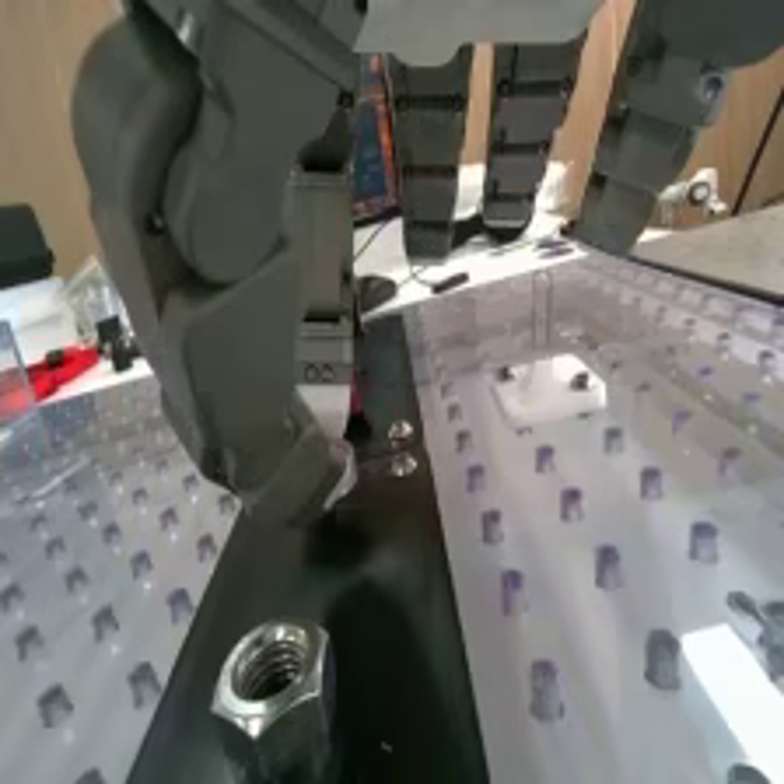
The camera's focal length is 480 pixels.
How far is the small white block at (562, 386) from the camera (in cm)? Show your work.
Physical size ≈ 3.9 cm
Edge pixels: (500, 400), (599, 379)
Size in pixels = √((599 - 500)² + (400 - 379)²) = 101 px
Depth = focal length × physical size / size in pixels = 480 × 3.9 / 101 = 18.5 cm
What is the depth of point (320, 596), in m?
0.122
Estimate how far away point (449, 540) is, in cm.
14.3
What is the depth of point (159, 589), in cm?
15.6
